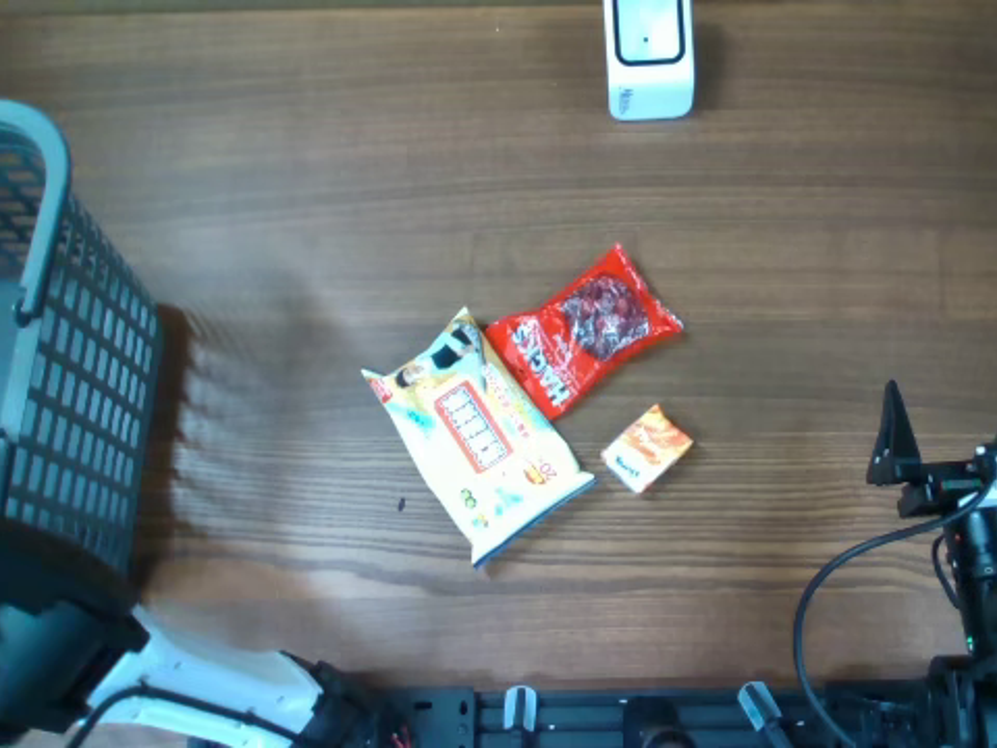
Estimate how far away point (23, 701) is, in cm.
46.6
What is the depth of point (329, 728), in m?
0.687
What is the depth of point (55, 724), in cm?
48.7
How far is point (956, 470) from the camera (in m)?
0.680
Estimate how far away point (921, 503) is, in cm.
69.2
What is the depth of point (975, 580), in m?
0.669
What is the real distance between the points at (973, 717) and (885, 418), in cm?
22.2
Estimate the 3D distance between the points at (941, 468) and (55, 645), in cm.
55.9
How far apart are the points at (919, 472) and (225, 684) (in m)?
0.489
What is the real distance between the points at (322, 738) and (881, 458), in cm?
46.6
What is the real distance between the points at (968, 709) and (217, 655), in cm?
49.8
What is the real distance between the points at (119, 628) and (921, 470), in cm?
51.9
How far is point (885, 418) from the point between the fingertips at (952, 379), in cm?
6.2
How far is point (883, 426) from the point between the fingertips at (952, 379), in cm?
6.7
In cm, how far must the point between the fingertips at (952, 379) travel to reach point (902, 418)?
6.8
